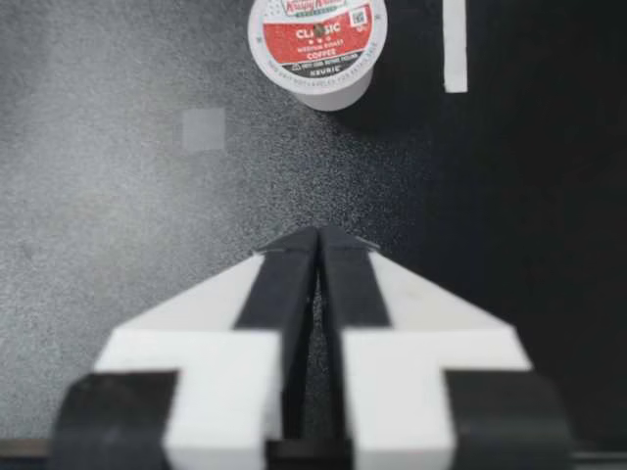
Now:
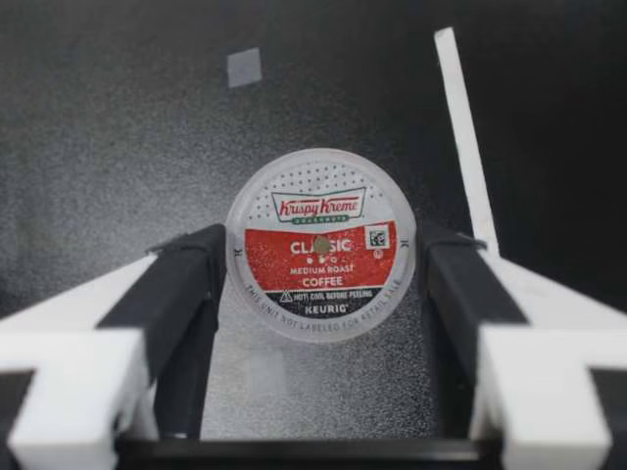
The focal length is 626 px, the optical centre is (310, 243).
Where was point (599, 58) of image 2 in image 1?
out of view
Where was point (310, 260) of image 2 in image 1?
moved
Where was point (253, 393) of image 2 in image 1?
[189, 146]
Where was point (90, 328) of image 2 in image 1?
on the gripper
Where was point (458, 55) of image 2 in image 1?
out of view
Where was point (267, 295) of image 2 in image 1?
moved
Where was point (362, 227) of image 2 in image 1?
moved
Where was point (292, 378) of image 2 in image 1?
[232, 135]
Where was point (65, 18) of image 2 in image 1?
out of view
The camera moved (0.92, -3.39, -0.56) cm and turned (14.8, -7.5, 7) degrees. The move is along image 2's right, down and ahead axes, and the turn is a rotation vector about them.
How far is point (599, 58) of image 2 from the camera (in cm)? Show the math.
Same point in image 1: out of view, so can't triangulate
Depth ≈ 28.3 cm
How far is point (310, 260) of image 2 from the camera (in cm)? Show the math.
Same point in image 1: it moved, so can't triangulate
Depth ≈ 12.5 cm
